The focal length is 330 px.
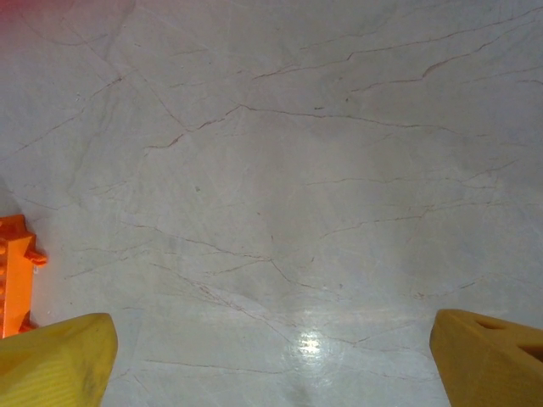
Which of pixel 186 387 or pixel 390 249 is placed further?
pixel 186 387

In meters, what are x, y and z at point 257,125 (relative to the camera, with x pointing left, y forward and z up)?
(0.005, 0.179, 0.043)

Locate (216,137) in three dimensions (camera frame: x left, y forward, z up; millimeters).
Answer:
(29, 188, 38)

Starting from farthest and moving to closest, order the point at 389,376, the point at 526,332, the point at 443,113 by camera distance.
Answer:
the point at 389,376
the point at 443,113
the point at 526,332

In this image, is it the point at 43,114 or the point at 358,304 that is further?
the point at 43,114

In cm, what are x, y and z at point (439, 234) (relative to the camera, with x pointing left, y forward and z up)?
(-8.2, 15.7, -1.4)

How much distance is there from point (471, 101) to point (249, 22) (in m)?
0.11

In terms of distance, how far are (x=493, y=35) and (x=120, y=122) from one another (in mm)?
201

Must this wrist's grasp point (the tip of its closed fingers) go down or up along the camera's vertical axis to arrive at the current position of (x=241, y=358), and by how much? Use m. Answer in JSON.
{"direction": "down", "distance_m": 0.059}

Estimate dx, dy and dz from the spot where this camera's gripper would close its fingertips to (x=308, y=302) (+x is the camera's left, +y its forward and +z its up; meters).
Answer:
(-0.021, 0.090, -0.019)

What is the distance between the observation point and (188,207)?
0.656 feet

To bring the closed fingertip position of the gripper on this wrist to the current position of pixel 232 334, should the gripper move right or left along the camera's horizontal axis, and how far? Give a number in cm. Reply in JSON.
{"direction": "left", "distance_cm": 2.3}

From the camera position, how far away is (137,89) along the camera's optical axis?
0.657ft

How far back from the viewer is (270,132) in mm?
177

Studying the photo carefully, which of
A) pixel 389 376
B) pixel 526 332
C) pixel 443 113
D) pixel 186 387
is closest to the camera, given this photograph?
pixel 526 332

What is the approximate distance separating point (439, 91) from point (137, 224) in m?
0.18

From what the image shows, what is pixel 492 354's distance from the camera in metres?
0.07

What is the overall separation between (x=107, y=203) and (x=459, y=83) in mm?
212

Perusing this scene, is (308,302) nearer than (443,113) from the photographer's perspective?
No

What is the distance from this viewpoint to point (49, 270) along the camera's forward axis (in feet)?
0.81

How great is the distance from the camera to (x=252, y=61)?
0.573 ft

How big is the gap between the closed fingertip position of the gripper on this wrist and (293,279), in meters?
0.09

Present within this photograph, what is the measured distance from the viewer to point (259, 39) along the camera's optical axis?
0.17 m

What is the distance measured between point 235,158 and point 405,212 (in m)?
0.09

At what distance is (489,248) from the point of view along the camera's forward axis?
151mm

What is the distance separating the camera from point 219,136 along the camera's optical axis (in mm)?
187

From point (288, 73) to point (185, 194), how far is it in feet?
0.30
